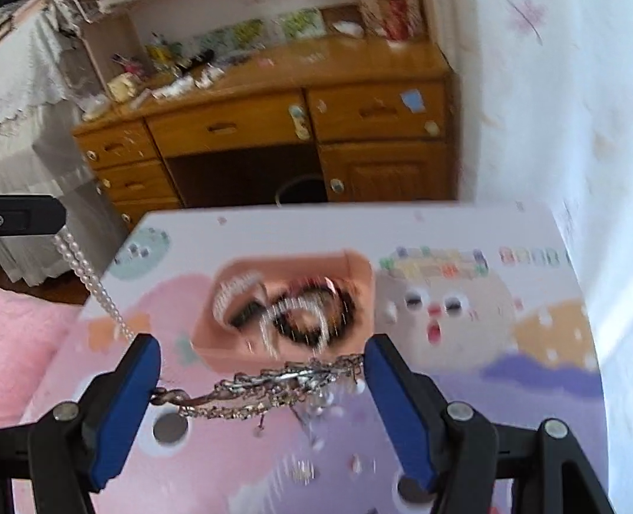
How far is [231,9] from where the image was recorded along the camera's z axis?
110.1 cm

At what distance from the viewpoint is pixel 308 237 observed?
48.5cm

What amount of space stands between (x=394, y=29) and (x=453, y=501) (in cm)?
101.4

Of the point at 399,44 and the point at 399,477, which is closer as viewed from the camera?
the point at 399,477

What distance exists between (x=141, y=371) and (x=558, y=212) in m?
0.505

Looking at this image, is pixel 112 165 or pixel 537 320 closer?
pixel 537 320

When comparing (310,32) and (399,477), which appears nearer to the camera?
(399,477)

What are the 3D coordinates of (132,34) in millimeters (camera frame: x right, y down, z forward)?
(-740, -943, 1156)

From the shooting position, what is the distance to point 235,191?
144.9 cm

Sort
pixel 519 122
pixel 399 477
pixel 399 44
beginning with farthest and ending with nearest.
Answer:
pixel 399 44, pixel 519 122, pixel 399 477

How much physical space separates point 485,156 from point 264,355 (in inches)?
16.53

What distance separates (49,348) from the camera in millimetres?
577

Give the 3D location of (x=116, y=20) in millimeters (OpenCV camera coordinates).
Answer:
(-771, -966, 1062)

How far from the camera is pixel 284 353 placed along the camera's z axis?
0.362 metres

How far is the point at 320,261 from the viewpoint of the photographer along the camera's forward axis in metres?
0.396

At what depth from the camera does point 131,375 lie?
0.087 meters

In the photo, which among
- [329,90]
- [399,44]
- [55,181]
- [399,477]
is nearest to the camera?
[399,477]

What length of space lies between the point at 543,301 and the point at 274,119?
0.742 m

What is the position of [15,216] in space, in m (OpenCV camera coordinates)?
(-0.142, -0.018, 0.127)

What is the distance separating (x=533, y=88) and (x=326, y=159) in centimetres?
61.4

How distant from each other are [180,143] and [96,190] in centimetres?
51.1

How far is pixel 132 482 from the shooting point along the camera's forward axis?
0.273 meters

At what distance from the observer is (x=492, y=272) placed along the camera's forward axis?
15.27 inches
